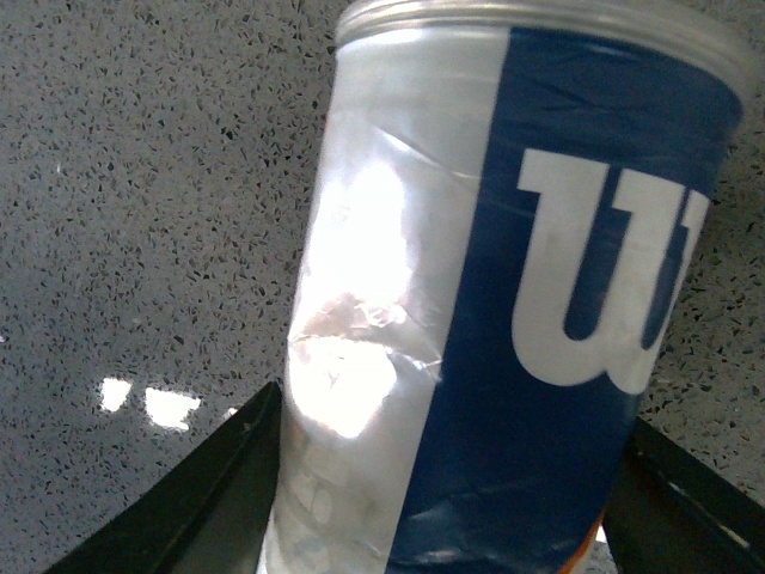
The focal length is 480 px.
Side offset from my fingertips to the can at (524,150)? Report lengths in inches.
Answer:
Right by 0.4 inches
